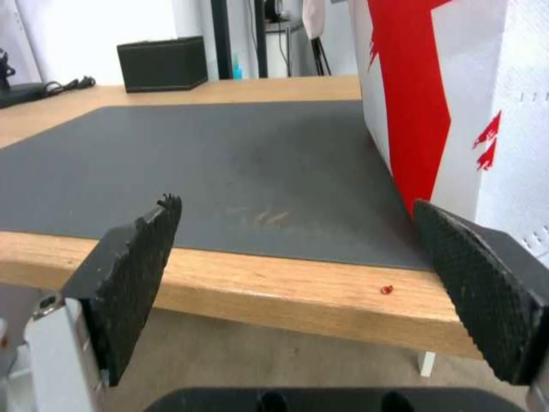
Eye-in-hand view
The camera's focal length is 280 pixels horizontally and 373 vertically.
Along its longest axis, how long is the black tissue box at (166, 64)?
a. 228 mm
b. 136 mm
a. 228 mm
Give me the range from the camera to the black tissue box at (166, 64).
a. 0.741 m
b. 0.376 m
a. 0.741 m
